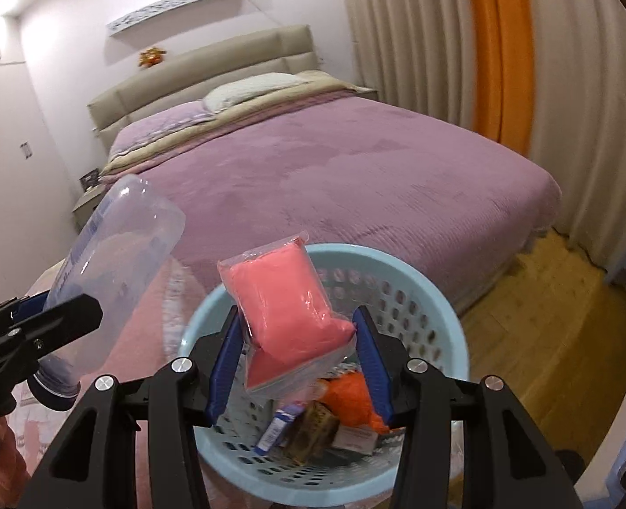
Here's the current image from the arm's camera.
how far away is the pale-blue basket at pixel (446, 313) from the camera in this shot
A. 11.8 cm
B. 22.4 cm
B. 22.4 cm
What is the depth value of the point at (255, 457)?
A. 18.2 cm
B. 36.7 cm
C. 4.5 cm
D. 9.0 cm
A. 18.2 cm
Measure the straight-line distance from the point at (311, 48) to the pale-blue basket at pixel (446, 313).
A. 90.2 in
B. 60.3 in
A. 90.2 in
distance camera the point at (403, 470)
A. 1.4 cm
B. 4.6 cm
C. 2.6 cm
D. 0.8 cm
B. 4.6 cm
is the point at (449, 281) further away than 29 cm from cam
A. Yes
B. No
A. Yes
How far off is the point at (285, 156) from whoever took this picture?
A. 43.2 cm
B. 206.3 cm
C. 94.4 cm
C. 94.4 cm
